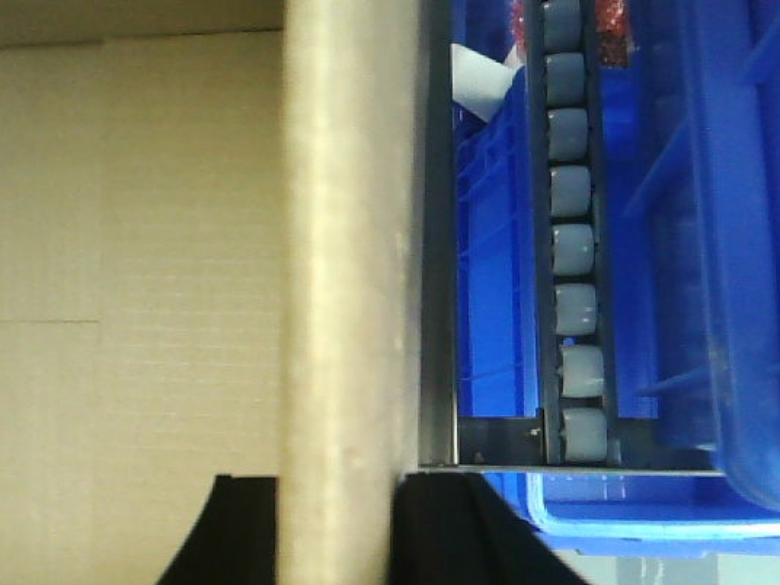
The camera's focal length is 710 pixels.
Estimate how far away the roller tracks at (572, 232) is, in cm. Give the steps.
Actual size ≈ 4.0 cm
Edge pixels: (535, 234), (605, 231)
Size in the image = √((605 − 535)² + (234 − 231)²) = 70 px
Depth = focal length × actual size ÷ size in the image = 710 × 4.0 ÷ 70 = 40.6 cm
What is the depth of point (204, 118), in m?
0.32
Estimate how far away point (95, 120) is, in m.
0.33
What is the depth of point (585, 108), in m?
0.44
